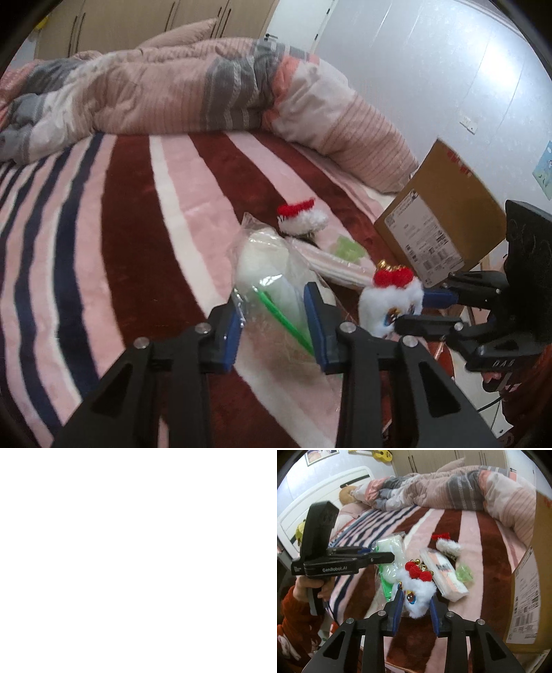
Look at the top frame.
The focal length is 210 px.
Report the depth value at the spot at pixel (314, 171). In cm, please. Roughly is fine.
Approx. 37 centimetres.
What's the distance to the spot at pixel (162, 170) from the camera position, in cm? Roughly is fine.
Approx. 26 centimetres.
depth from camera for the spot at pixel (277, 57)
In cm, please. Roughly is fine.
Approx. 32 centimetres.
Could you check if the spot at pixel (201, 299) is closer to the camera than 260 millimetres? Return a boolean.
True
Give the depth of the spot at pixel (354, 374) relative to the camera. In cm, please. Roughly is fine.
Approx. 5 centimetres.
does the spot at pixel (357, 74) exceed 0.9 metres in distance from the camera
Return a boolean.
True
